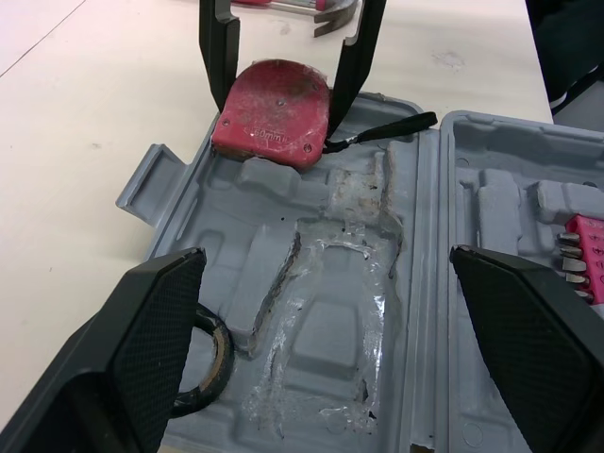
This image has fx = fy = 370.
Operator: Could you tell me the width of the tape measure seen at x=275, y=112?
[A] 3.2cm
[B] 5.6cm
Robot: B
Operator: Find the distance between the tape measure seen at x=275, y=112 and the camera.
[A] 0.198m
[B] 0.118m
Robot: A
